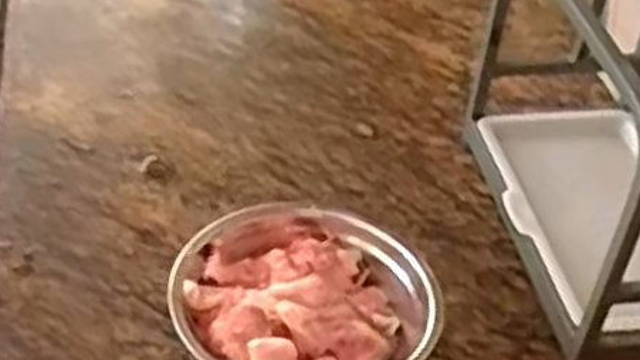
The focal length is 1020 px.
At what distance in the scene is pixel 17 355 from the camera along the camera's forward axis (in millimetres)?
698

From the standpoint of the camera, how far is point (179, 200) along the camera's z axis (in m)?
0.90

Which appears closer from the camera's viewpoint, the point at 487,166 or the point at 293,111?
the point at 487,166

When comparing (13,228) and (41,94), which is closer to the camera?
(13,228)

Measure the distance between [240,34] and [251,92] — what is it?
0.572 ft

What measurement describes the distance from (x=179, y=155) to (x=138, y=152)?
0.131ft

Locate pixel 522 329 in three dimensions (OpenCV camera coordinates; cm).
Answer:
(14.9, 11.2, 77.3)

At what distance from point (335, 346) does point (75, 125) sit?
1.489 ft

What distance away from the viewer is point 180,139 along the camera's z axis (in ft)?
3.35

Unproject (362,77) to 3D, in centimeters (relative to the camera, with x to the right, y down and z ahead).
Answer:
(4.5, -11.2, 112.7)

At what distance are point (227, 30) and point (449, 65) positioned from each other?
0.30m

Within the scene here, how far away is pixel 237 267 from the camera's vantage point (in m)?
0.74

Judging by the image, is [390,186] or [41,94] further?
[41,94]

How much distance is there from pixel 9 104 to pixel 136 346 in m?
0.42

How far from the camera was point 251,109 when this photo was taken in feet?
3.55

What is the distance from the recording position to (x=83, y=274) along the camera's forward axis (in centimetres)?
78.8

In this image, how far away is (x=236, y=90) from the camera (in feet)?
3.73

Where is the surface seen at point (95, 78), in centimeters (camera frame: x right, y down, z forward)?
(-25.5, -11.6, 114.0)

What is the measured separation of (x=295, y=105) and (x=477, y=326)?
1.247 feet

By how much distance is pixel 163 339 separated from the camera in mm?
736

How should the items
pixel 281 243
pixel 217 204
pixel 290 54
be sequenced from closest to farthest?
pixel 281 243 → pixel 217 204 → pixel 290 54

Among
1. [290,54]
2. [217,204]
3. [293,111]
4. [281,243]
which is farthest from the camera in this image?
[290,54]

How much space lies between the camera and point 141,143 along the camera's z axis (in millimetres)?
999
